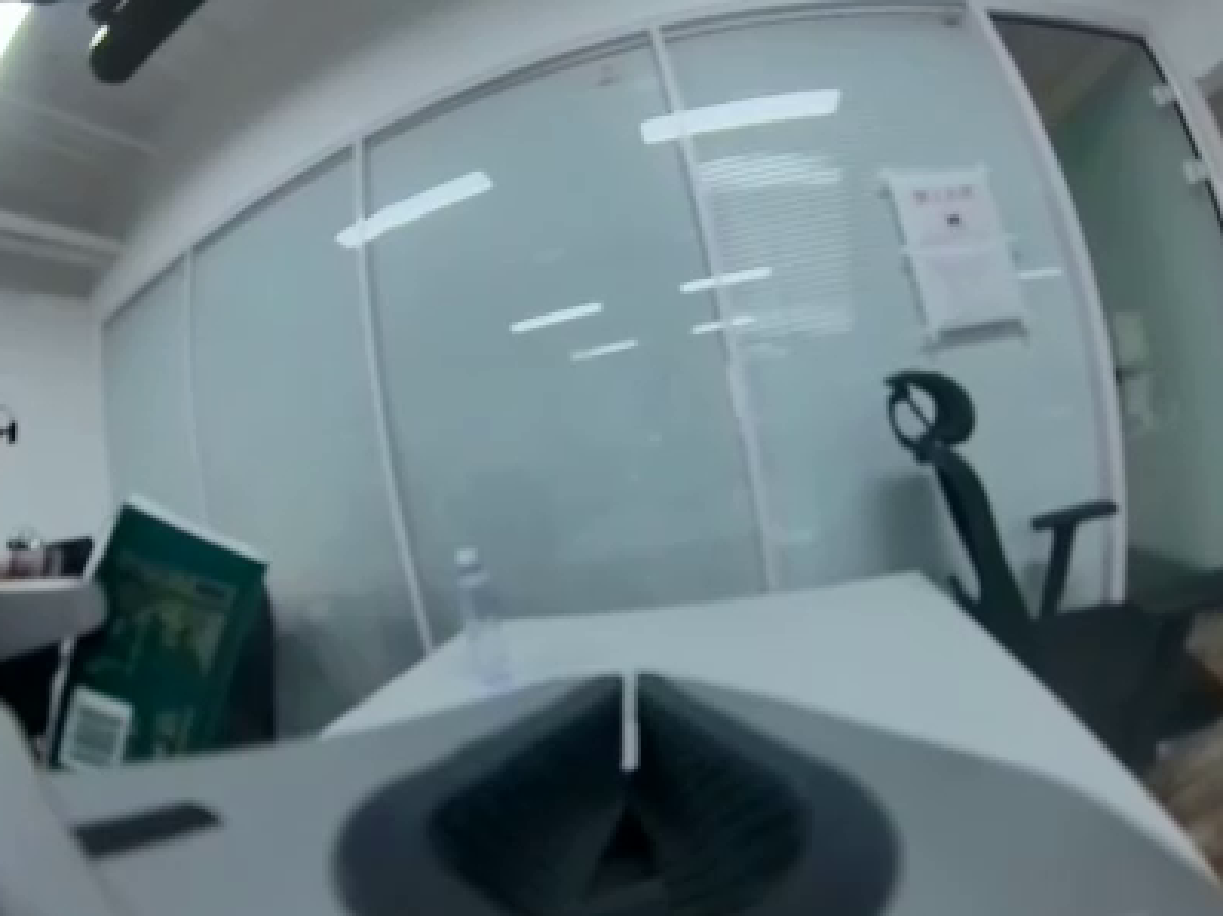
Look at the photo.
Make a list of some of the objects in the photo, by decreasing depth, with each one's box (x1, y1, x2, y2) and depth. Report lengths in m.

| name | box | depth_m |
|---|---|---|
| white paper sheet | [883, 168, 1027, 337] | 1.026 |
| clear plastic bottle | [454, 548, 509, 692] | 0.718 |

